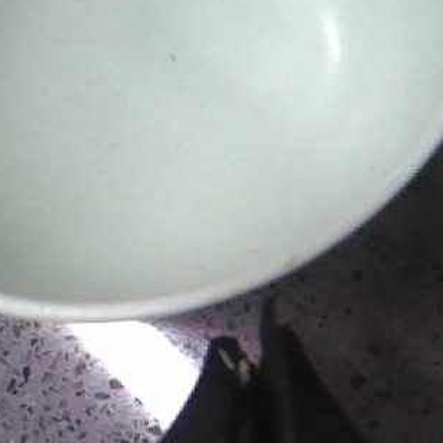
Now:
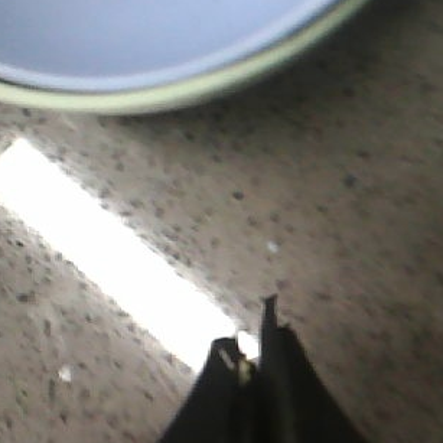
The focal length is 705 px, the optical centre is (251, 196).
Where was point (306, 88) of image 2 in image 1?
[313, 266]
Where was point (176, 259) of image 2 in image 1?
out of view
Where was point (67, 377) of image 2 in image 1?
out of view
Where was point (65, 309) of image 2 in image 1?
out of view
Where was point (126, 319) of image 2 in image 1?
out of view
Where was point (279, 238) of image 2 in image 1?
out of view
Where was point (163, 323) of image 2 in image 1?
out of view
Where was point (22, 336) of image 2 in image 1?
out of view
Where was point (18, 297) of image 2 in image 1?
out of view
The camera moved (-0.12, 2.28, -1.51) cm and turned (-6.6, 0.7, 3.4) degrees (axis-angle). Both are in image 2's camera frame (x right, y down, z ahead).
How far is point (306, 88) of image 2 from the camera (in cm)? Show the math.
Match in image 1: (313, 266)
Lens distortion: small
With the camera's turn undone = (313, 266) rotated by (6.6, -0.7, -3.4) degrees = (306, 181)
Disparity in y = 181 - 88 = 93 px
Pixels from centre = 181 - 196 = -15 px
Depth = (focal length * move down - pixels from centre * move ahead) / disparity = (705 * 2.28 - (-15) * (-1.51)) / 93 = (1607.4 - 22.65) / 93 = 1584.75 / 93 = 17.0 cm
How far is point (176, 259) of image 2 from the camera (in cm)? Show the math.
Match in image 1: out of view, so can't triangulate
Depth by eye ~ 17.1 cm
